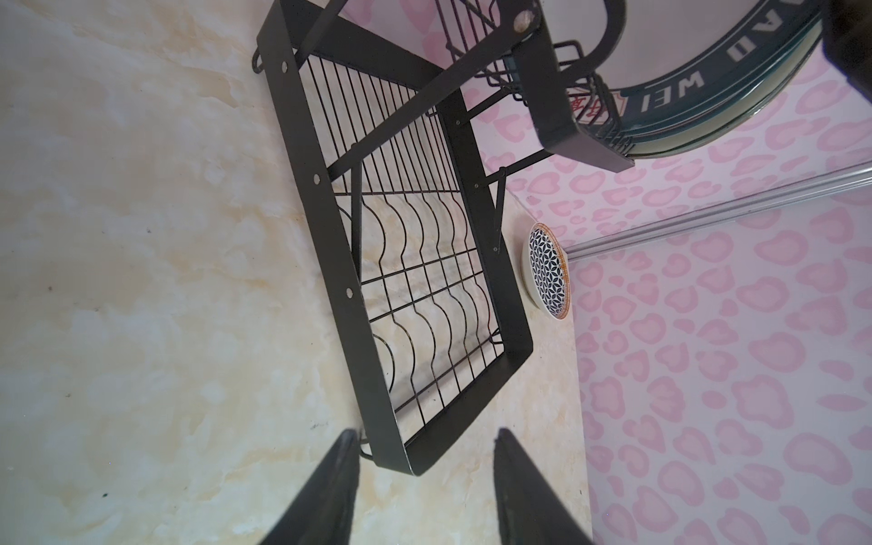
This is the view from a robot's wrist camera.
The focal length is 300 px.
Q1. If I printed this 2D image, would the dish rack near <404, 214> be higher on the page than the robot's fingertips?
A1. Yes.

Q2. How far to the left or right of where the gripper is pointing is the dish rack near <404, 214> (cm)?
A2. About 3 cm to the left.

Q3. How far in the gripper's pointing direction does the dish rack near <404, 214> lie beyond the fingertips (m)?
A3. Around 0.32 m to go.

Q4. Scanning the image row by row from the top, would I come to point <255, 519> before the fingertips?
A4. No.

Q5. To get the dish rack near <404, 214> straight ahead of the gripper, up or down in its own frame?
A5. Move down.

